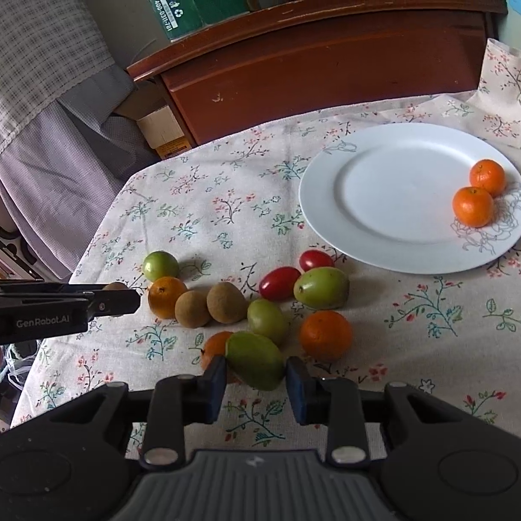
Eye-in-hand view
In the displayed image, does the white plate seen at (376, 194) lie down or up relative to the floral cloth seen at (504, 339)?

Up

With respect to the picture, does the green fruit seen at (252, 356) head down or up to reach the white plate seen at (376, 194)?

Up

Which side of the image would the floral cloth seen at (504, 339) move toward on its way to the green fruit seen at (252, 356), the left or the right?

Left

Measured against the floral cloth seen at (504, 339), does the white plate seen at (376, 194) sit left or right in the frame?

Left

Which way does the white plate seen at (376, 194) need to move relative to the camera to reach the floral cloth seen at (504, 339), farther or closer?

Closer

